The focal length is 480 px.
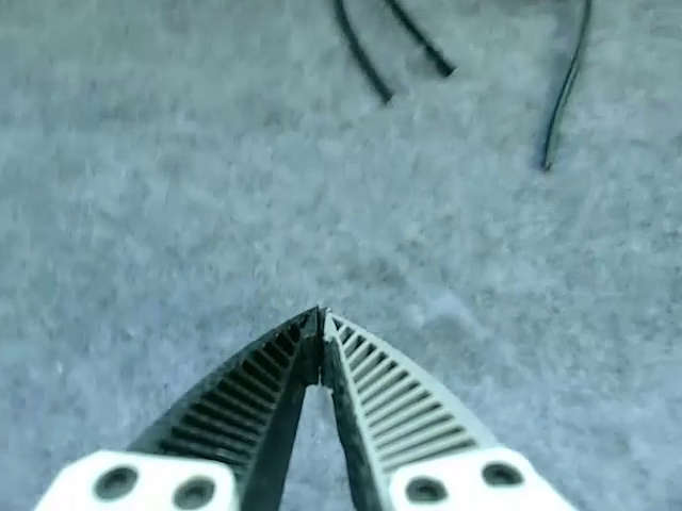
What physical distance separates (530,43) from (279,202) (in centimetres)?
12.7

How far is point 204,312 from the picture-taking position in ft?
0.568

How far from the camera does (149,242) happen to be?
7.34 inches

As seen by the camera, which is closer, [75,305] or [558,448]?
[558,448]

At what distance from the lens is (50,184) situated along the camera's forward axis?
0.200 meters

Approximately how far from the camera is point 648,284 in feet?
0.540

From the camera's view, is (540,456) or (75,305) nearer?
(540,456)

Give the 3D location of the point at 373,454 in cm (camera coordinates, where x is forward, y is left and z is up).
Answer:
(8.1, -0.5, -3.3)

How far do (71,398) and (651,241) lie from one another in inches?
8.23

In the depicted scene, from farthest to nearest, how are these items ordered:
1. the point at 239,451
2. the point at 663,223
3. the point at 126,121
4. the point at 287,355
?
the point at 126,121 > the point at 663,223 > the point at 287,355 > the point at 239,451

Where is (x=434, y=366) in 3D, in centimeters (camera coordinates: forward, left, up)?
(15.9, -3.0, -3.6)

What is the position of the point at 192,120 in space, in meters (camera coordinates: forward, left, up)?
(0.207, 0.064, 0.059)

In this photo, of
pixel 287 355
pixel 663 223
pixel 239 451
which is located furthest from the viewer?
pixel 663 223

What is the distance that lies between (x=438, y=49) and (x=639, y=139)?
8.8 cm

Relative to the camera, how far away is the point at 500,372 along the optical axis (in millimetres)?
157

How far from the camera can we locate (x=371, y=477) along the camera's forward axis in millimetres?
78

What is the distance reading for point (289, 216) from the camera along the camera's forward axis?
0.608ft

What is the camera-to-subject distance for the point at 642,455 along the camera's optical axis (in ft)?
0.471

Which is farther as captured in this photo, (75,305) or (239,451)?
(75,305)

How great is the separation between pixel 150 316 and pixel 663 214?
188mm

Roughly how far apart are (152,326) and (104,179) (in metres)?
0.069

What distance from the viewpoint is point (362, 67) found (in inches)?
8.22

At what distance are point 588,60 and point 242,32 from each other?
0.152m
